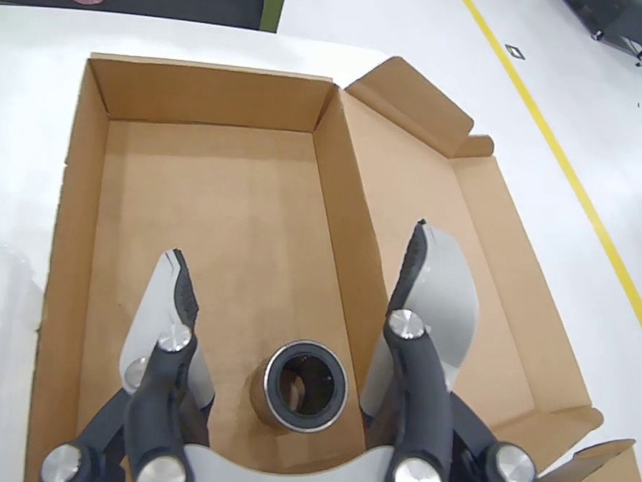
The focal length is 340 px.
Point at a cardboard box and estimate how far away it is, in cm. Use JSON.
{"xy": [212, 98], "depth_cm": 31.2}
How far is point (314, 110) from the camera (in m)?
0.34
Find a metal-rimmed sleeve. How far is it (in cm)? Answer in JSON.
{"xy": [303, 385], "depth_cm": 24.1}
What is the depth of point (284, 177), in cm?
33.7
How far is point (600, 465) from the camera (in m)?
0.22
